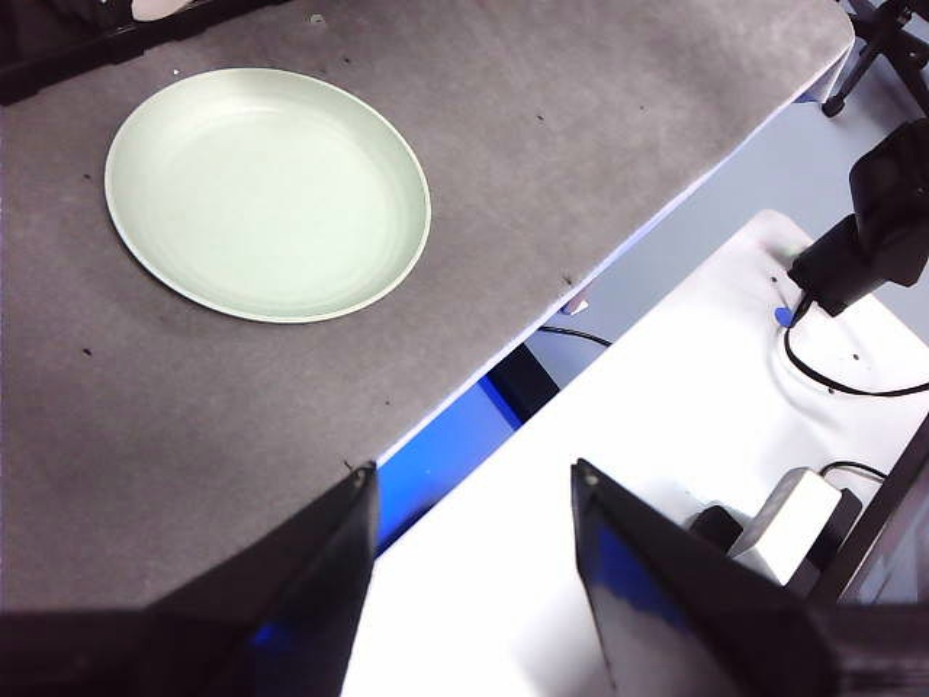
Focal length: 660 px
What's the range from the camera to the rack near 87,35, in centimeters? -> 43.9
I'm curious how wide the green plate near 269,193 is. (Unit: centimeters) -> 20.0
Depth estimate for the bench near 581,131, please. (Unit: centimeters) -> 57.4
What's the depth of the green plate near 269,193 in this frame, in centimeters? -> 44.4
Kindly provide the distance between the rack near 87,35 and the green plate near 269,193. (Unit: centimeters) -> 15.9
